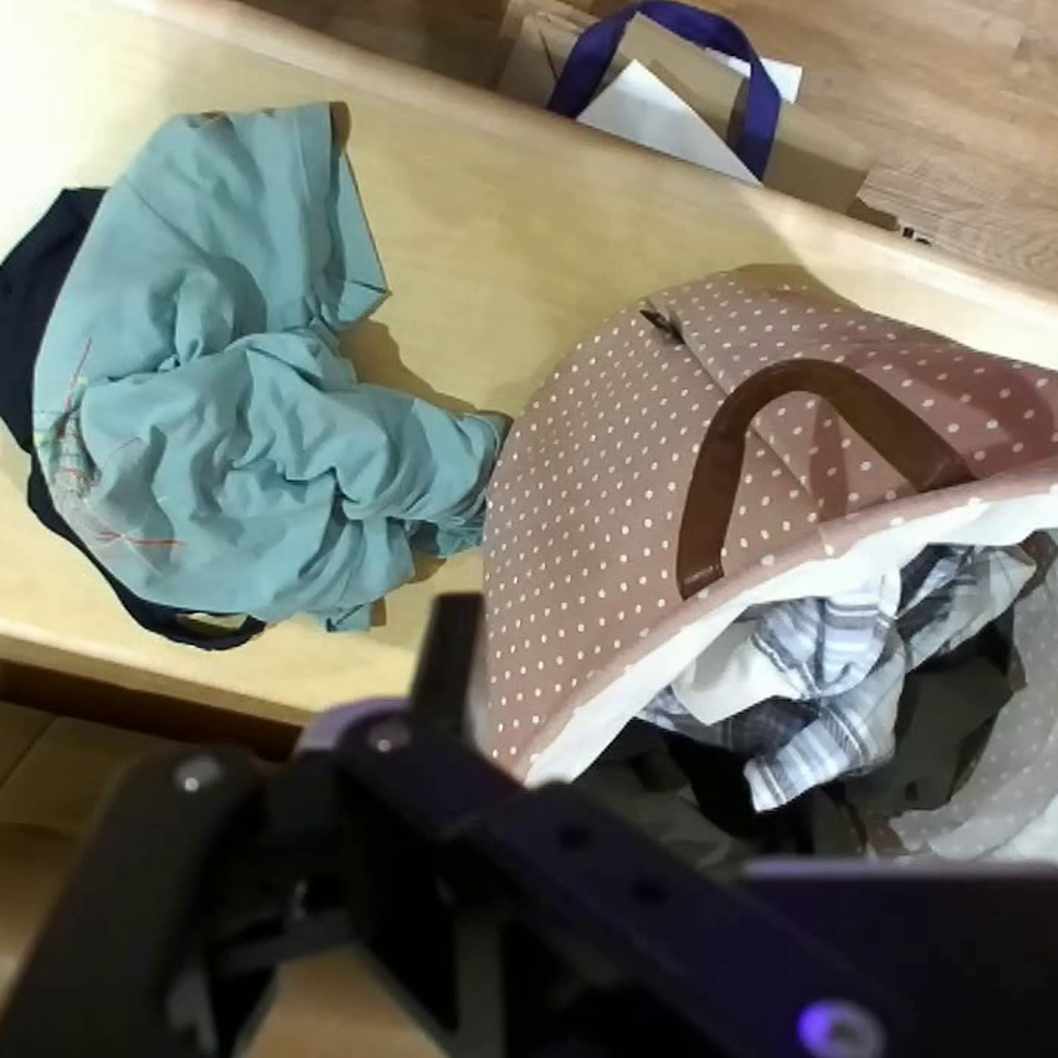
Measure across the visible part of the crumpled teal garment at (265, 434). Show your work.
True size ≈ 35.8 cm
Edge pixels: (128, 168), (365, 627)
Size in the image = √((365 - 128)² + (627 - 168)²) = 517 px
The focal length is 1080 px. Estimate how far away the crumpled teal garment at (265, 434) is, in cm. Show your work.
Depth = focal length × true size / size in the image = 1080 × 35.8 / 517 = 74.8 cm
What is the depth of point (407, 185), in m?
0.741
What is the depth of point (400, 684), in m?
0.876
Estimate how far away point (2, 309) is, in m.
0.731
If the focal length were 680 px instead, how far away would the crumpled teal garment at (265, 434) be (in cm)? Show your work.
Depth = focal length × true size / size in the image = 680 × 35.8 / 517 = 47.1 cm
